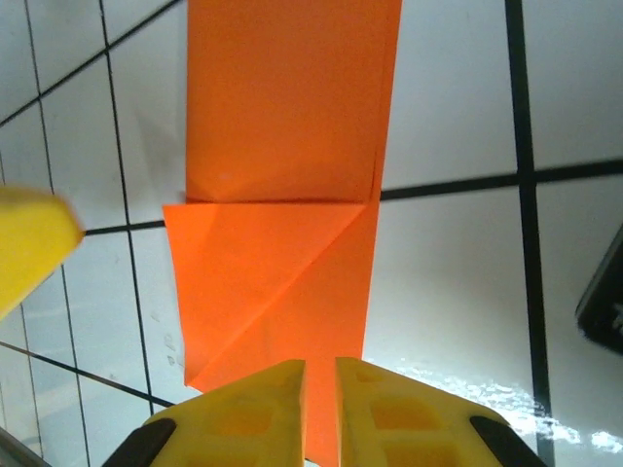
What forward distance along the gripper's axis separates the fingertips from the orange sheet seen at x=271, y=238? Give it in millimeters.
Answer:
approx. 70 millimeters
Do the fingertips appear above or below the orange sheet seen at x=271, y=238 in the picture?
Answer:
below
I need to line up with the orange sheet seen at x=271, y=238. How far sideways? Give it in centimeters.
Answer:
1.8 centimeters to the left
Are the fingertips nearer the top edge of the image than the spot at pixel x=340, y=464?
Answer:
yes
